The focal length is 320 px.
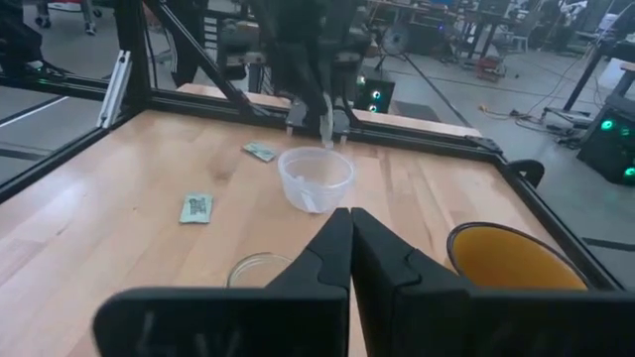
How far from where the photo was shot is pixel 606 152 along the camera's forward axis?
279.9cm

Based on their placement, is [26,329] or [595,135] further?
[595,135]

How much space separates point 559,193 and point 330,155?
266.3 cm

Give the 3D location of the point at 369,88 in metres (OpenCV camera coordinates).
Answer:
(0.428, -0.727, 2.621)

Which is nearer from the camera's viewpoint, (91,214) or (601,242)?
(91,214)

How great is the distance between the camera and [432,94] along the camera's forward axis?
3.615m

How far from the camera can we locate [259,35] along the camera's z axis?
331 millimetres

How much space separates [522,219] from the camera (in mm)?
485

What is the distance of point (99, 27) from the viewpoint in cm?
388.4

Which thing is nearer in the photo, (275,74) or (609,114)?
(275,74)

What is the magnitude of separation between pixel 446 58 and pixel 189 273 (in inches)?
185.38

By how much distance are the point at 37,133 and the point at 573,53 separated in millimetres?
5403

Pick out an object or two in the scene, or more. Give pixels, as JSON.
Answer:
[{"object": "clear plastic cup", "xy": [316, 179]}]

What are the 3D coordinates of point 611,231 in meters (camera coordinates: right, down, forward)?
(1.910, 0.347, 2.071)

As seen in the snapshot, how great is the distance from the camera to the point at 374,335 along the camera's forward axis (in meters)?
0.077

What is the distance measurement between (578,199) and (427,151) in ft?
8.058

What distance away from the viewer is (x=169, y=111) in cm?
62.3

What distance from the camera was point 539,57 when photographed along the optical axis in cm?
429.2
